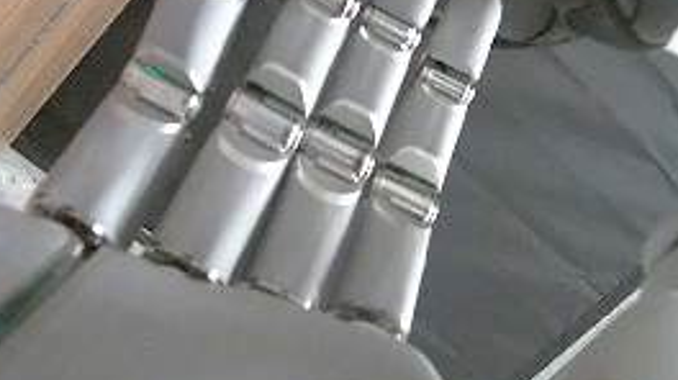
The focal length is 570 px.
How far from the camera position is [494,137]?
0.863 metres

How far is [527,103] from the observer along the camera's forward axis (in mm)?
847

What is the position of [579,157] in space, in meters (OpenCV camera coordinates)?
(0.373, -0.048, 0.885)

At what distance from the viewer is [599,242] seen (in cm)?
94.7

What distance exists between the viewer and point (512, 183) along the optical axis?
0.896 metres

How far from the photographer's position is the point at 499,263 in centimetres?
95.1

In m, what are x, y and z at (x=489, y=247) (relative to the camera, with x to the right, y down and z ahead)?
(0.245, 0.085, 0.937)

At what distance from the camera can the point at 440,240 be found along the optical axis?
3.038ft

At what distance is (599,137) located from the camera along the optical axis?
0.874 meters

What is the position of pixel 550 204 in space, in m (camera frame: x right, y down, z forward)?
(0.339, 0.019, 0.915)

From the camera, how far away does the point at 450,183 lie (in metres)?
0.890

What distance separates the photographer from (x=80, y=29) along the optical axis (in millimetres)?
612
